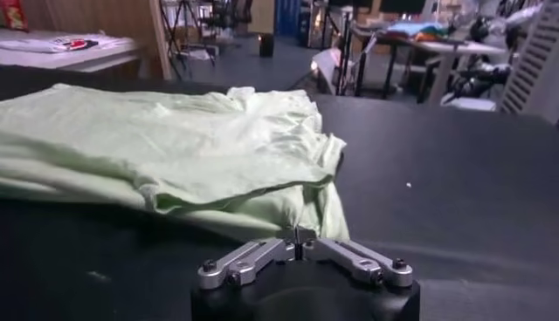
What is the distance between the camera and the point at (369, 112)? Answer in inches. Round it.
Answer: Approximately 21 in.
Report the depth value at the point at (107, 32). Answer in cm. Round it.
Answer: Approximately 141 cm.
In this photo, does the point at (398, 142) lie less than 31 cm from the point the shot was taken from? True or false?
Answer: False.
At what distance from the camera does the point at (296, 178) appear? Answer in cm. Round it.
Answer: Approximately 27 cm.
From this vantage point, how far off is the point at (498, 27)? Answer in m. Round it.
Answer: Approximately 2.00 m.
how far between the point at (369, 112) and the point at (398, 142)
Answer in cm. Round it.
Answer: Approximately 13 cm.
